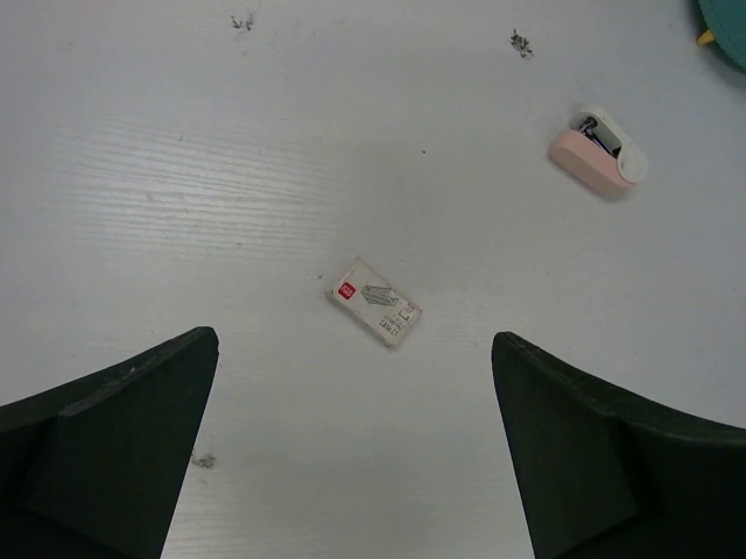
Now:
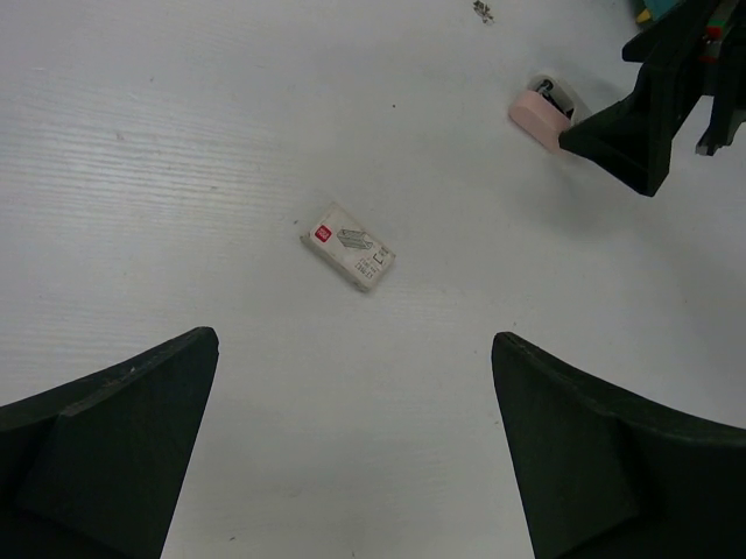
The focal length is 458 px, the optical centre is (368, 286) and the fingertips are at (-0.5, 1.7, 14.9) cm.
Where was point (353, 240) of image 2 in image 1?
[378, 296]
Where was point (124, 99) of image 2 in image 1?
[154, 160]
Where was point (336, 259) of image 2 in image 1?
[360, 316]
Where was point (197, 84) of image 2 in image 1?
[224, 140]
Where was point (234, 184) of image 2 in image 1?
[259, 240]
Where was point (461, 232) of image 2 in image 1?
[494, 282]
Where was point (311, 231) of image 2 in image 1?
[334, 288]
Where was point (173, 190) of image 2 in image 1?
[199, 248]
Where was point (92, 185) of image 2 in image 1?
[124, 246]
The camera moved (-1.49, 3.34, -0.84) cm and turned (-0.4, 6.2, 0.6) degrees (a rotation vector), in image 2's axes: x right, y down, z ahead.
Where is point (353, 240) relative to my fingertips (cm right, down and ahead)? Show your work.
Same point in image 1: (378, 296)
Lens distortion: small
Corrected for the turn = (378, 296) rotated by (0.4, -6.2, -0.6) degrees = (328, 293)
Shift in y = 293 − 240 = 53 px
Pixels from centre = 293 − 286 = 7 px
Depth = (focal length × move down − pixels from centre × move ahead) ÷ shift = (458 × 3.34 − 7 × (-0.84)) ÷ 53 = (1529.72 − (-5.88)) ÷ 53 = 1535.6 ÷ 53 = 29.0 cm
Right of the camera = (x − centre x) × depth ÷ focal length = (353 − 368) × 29.0 ÷ 458 = -0.9 cm
Down from the camera = (y − centre y) × depth ÷ focal length = (240 − 286) × 29.0 ÷ 458 = -2.9 cm
From the fingertips = (right, down, depth) − fingertips = (-0.9, -2.9, 29.0) − (-0.5, 1.7, 14.9) = (-0.4, -4.6, 14.1) cm
If I closed now, would that point be between the fingertips? no
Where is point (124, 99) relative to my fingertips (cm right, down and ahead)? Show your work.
Same point in image 1: (154, 160)
Lens distortion: small
Corrected for the turn = (154, 160) rotated by (0.4, -6.2, -0.6) degrees = (88, 152)
Shift in y = 152 − 99 = 53 px
Pixels from centre = 152 − 286 = -134 px
Depth = (focal length × move down − pixels from centre × move ahead) ÷ shift = (458 × 3.34 − (-134) × (-0.84)) ÷ 53 = (1529.72 − 112.56) ÷ 53 = 1417.16 ÷ 53 = 26.7 cm
Right of the camera ≈ -14.4 cm
Down from the camera ≈ -11.1 cm
From the fingertips = (right, down, depth) − fingertips = (-14.4, -11.1, 26.7) − (-0.5, 1.7, 14.9) = (-13.9, -12.8, 11.8) cm
If I closed now, would that point be between the fingertips? no
